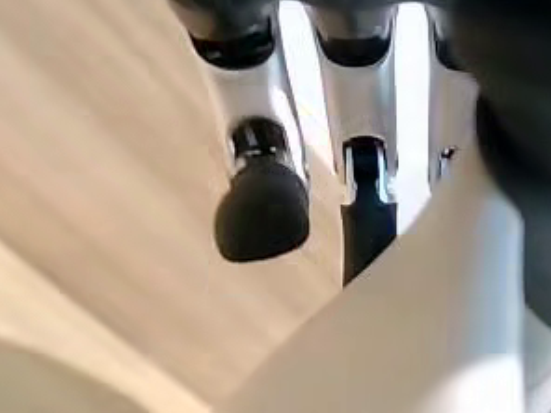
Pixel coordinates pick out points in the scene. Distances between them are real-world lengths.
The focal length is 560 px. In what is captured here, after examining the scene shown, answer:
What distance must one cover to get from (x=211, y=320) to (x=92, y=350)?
24 mm

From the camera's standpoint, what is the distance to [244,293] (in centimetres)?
13.3

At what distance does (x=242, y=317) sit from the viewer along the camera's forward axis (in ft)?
0.43

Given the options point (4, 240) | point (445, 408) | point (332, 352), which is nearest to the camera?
point (445, 408)

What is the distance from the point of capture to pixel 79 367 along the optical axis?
11.3cm

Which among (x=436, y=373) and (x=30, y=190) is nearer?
(x=436, y=373)

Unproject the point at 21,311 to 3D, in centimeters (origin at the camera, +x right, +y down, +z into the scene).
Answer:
(-4.3, 1.9, 11.1)

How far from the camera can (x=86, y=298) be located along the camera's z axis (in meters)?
0.12

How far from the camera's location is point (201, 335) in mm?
126

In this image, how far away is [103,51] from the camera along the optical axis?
0.419ft

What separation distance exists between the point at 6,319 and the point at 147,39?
0.06 meters

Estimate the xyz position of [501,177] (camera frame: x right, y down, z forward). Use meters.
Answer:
(0.026, -0.004, 0.062)

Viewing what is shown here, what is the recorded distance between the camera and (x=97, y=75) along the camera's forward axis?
126 mm

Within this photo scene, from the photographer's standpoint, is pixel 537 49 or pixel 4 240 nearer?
pixel 537 49

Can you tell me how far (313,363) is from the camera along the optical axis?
8.5cm

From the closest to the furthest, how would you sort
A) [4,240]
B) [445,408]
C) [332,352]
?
[445,408]
[332,352]
[4,240]

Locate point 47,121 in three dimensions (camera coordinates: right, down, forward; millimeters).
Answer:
(-41, -15, 120)

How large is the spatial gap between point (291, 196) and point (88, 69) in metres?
0.04

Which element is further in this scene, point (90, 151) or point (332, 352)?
point (90, 151)

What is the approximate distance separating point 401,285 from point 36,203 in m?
0.07

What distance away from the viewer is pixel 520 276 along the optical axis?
2.39 inches

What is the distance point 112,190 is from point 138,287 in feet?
0.07
